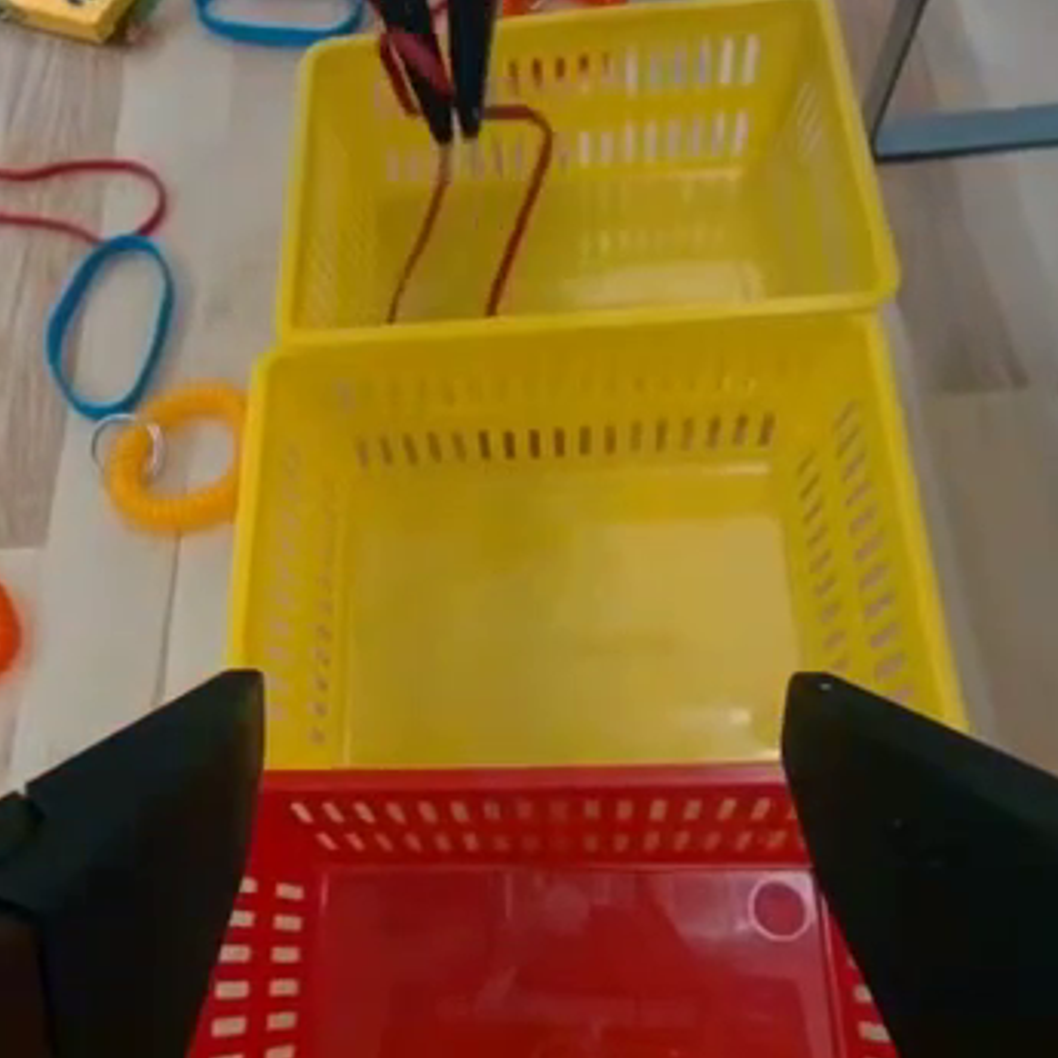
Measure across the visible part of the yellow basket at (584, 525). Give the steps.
Physical size: about 15.0 cm
Edge pixels: (241, 548), (925, 537)
Size in the image = sqrt((925 - 241)^2 + (548 - 537)^2) = 684 px
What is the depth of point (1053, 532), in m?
0.267
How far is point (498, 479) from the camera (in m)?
0.292
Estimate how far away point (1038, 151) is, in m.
0.318
